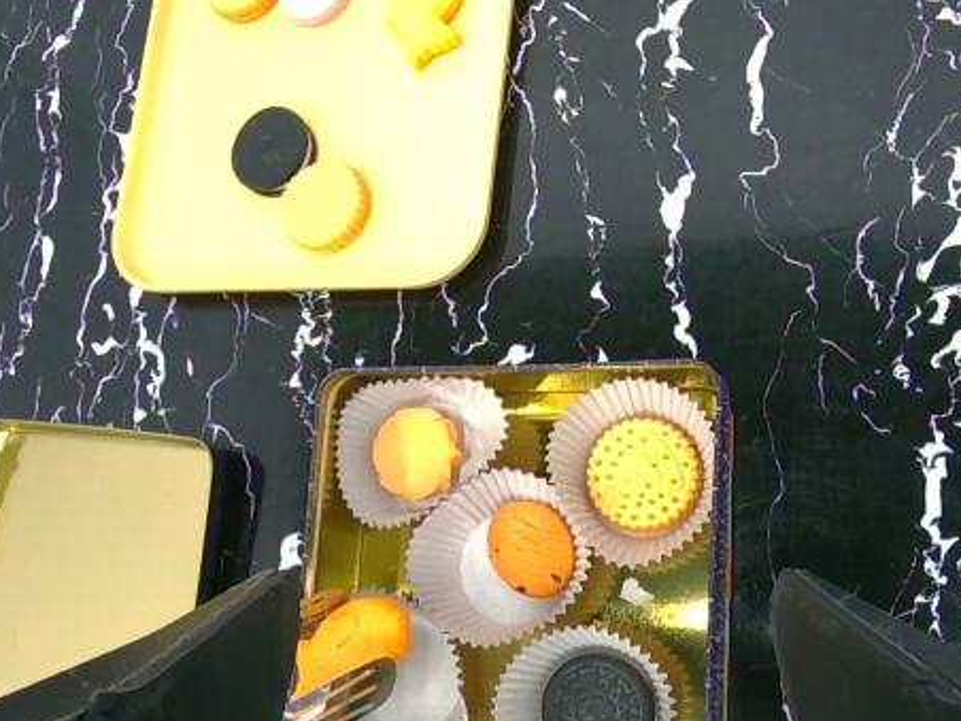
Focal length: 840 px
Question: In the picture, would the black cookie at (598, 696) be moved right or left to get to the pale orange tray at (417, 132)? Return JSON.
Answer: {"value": "left"}

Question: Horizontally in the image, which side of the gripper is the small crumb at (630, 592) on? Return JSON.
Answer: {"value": "right"}

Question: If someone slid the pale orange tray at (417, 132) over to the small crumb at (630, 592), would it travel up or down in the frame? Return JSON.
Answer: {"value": "down"}

